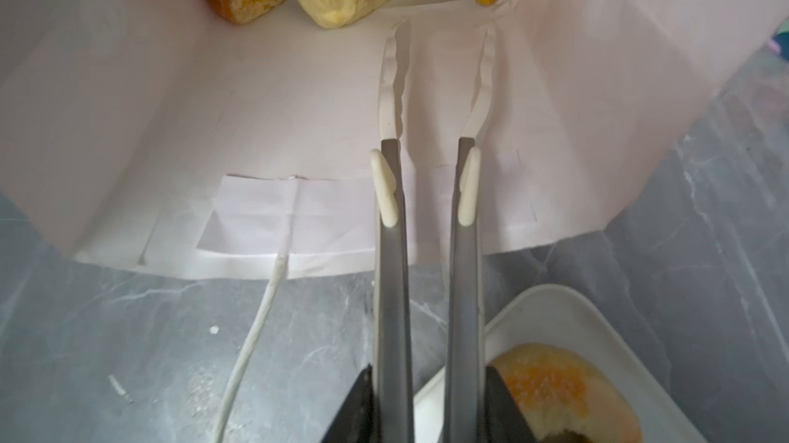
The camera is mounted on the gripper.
<question>What's the left-right and up-down distance between where the gripper is pointing and the white tray @ (x=658, y=416) in millimeters? Reply in plain English.</question>
<answer>Jog 140 millimetres right and 107 millimetres down.</answer>
<question>How far does the TCP still need to travel forward to reach the level of the white tray @ (x=658, y=416) in millimeters? Reply in plain English.</question>
<answer>The white tray @ (x=658, y=416) is 53 millimetres ahead.</answer>
